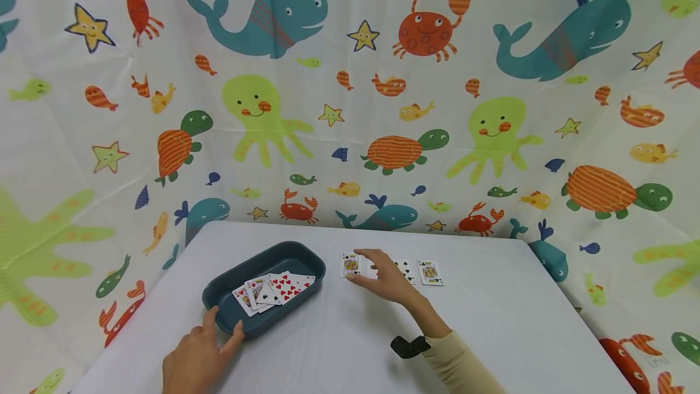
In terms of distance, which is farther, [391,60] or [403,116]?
[403,116]

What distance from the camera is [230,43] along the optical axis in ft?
1.85

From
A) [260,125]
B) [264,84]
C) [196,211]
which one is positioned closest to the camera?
[264,84]

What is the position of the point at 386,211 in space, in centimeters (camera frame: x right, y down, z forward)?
(9.9, 5.1, 83.6)

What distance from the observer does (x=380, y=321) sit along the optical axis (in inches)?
22.05

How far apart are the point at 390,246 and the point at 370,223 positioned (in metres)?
0.14

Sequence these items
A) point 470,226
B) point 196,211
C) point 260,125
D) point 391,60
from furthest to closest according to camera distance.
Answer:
point 470,226, point 196,211, point 260,125, point 391,60

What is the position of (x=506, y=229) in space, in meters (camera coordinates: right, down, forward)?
(0.517, 0.119, 0.878)

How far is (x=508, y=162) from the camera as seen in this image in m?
0.71

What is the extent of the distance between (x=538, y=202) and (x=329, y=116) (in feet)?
2.27

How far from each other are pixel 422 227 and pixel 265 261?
0.52 metres

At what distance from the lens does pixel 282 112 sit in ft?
2.17

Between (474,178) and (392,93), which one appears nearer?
(392,93)

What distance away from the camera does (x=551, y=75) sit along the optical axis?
0.57 metres

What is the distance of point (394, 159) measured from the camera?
714 millimetres

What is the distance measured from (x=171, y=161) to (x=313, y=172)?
1.156 feet

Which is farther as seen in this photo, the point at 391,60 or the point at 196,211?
the point at 196,211

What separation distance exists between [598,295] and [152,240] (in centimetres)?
103.2

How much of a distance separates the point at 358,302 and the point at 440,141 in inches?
19.37

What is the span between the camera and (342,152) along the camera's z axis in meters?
0.70

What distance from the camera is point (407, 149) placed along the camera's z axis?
69.5 cm

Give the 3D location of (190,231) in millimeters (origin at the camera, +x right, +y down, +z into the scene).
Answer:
(-491, 111, 759)

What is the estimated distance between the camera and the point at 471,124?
641mm
